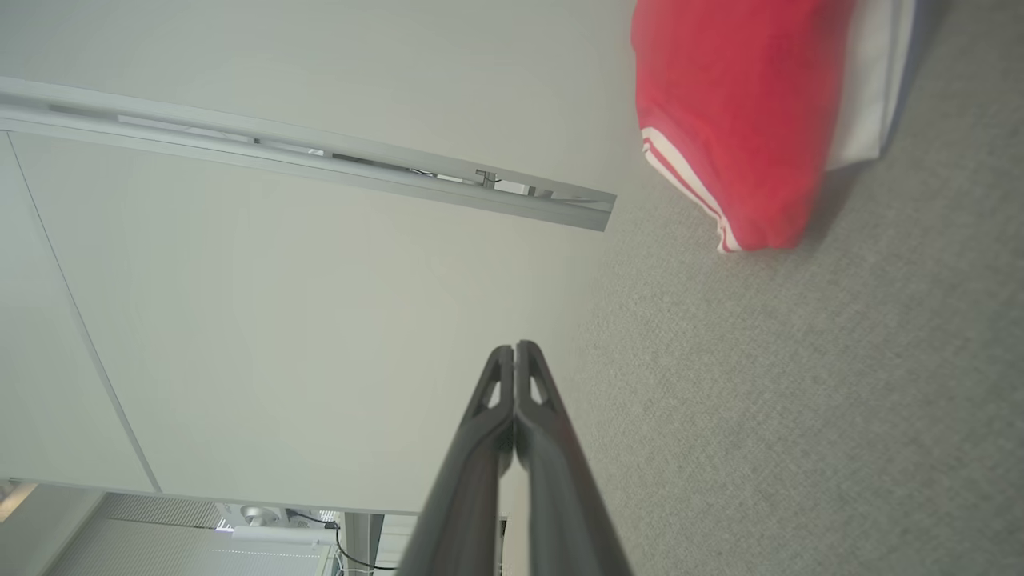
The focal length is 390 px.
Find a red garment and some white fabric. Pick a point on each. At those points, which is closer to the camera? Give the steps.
Red garment: at (738, 57), depth ≈ 17.2 cm
White fabric: at (876, 37), depth ≈ 13.7 cm
Compare the depths: 13.7 < 17.2
Closer to the camera: white fabric
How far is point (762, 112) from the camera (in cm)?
16.0
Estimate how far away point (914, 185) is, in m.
0.13
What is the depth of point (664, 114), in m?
0.22
